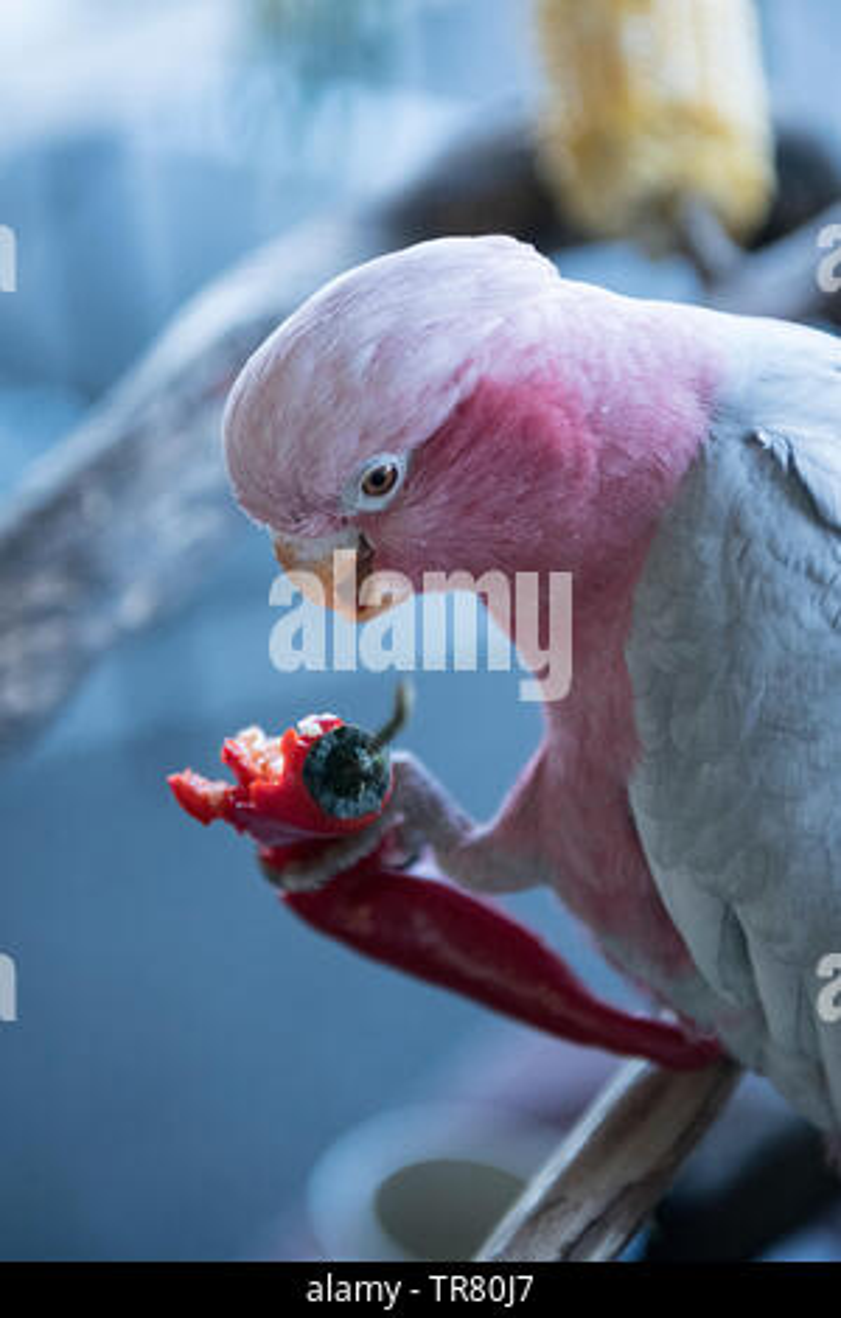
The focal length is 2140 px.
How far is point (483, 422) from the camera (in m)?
0.292
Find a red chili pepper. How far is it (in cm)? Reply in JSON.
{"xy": [399, 901], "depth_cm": 36.2}
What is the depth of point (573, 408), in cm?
29.8
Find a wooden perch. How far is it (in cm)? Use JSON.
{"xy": [612, 1167], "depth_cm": 36.6}
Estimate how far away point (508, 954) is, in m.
0.370
